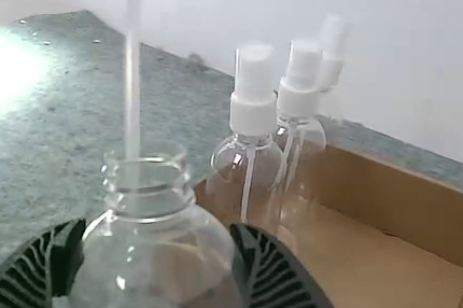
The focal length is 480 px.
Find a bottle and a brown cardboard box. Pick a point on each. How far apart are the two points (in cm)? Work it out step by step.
Bottle: pixel (154, 299), depth ≈ 10.8 cm
Brown cardboard box: pixel (401, 248), depth ≈ 32.6 cm
Difference across the image ≈ 16.3 cm
Depth difference = 32.6 - 10.8 = 21.8 cm
Straight-line distance = √(difference across the image² + depth difference²) = √(16.3² + 21.8²) = 27.2 cm
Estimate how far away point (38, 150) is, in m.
0.409
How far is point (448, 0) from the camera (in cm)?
40.0
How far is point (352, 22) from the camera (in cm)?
45.9
